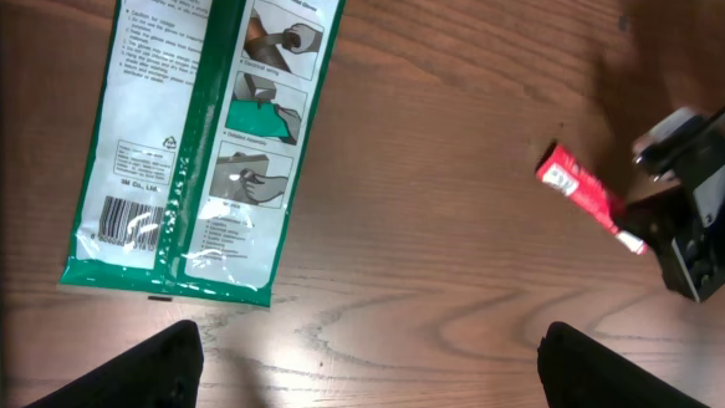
> Which sits closer to the camera, the glove packet @ 203,126 or the red packet @ 588,198, in this frame?
the glove packet
> Which sits closer to the camera, the barcode @ 122,215 or the spot at 442,213, in this frame?
the barcode @ 122,215
> Which sits closer to the camera, the spot at 39,112 or the spot at 356,219, in this frame?
the spot at 39,112
> Which sits closer to the camera, the spot at 314,351 or the spot at 207,245, in this frame?
the spot at 207,245
> camera to the spot at 230,265 distance pls
(Unit: millimetres)
293 millimeters
> the camera and the spot at 689,282 less than 190 millimeters apart? Reply YES or NO.
NO
> Let me check the distance from the glove packet @ 203,126 to the red packet @ 588,198. (Unit: millimetres)
344 millimeters
